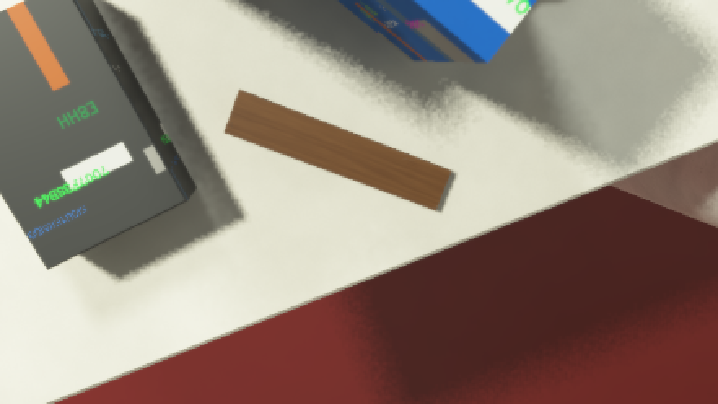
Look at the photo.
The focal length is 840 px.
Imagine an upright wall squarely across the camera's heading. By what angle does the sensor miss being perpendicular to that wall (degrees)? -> 11
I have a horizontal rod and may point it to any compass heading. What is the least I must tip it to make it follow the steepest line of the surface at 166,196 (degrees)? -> 0
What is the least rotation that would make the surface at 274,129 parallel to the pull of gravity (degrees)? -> 90
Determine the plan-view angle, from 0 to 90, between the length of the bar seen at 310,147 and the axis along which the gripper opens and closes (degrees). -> 22
